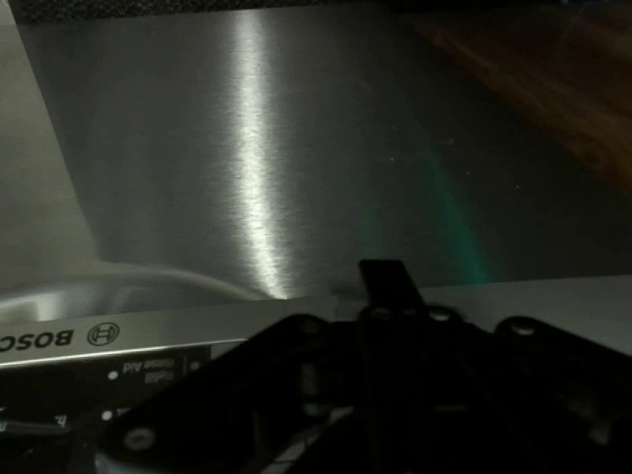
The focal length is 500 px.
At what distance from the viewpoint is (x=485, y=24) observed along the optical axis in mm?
707

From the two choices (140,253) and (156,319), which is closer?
(156,319)

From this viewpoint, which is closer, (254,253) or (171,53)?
(254,253)

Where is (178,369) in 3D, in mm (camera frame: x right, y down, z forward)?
(-48, 46, 173)

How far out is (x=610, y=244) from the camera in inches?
10.22

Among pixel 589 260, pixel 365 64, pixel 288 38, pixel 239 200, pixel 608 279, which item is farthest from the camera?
pixel 288 38

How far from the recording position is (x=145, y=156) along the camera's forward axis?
0.34m

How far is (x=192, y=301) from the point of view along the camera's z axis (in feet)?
0.73

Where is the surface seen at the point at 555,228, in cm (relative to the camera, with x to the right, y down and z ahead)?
(12.4, -0.4, 27.0)

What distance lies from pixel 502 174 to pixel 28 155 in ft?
1.05

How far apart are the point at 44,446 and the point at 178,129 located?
27.4 cm

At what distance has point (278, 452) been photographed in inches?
4.38

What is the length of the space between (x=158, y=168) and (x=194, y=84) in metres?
0.17

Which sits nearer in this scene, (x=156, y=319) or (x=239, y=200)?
(x=156, y=319)

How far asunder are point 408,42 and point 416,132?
0.25 metres

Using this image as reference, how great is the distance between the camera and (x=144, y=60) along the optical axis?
53.8 centimetres

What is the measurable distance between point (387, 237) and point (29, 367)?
172 mm

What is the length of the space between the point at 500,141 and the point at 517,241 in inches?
4.84

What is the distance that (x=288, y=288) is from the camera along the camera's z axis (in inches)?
9.07

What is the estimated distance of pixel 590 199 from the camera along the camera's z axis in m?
0.29

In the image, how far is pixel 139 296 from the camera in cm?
22.4

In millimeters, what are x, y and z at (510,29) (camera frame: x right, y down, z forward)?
(254, -273, 681)

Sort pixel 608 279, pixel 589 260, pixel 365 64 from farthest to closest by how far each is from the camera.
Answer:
pixel 365 64 > pixel 589 260 > pixel 608 279
